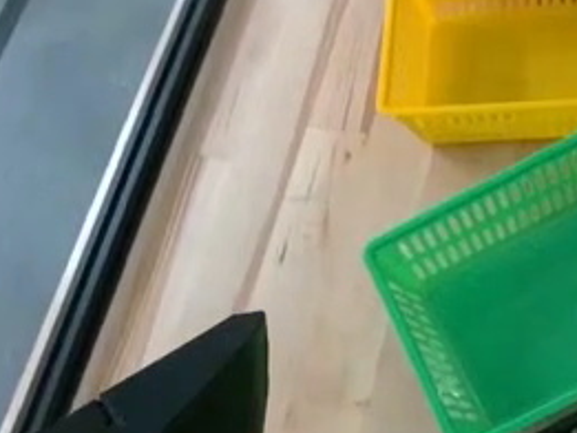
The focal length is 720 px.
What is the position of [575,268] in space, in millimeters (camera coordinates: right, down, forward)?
(153, 28, 365)

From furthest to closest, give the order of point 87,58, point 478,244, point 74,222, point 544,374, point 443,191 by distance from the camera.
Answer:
point 87,58, point 74,222, point 443,191, point 478,244, point 544,374

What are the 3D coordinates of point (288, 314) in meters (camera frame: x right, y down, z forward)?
(0.001, 0.057, 0.419)

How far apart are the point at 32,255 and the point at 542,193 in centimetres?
145.8

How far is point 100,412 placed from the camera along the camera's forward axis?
77 mm

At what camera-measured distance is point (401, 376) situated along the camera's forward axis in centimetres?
37.9

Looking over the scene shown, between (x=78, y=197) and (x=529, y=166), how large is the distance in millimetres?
1431

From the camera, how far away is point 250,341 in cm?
9.8

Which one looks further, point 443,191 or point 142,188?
point 142,188

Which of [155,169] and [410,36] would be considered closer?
[410,36]

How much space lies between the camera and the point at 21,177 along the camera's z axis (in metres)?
1.75

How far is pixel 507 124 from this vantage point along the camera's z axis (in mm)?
377

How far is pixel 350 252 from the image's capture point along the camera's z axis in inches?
16.52

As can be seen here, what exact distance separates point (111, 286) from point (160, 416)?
1.344ft

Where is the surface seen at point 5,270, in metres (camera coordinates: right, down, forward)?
(-0.614, 0.121, 1.654)

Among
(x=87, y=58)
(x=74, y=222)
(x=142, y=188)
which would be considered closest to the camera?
(x=142, y=188)

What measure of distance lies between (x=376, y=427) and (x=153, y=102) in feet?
0.88

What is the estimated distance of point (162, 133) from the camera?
1.640 ft

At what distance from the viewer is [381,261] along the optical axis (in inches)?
14.09

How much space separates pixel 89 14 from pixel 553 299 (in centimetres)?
174.6

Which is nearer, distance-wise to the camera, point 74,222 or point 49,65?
point 74,222

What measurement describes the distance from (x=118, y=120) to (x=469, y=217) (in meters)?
1.44

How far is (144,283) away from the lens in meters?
0.46
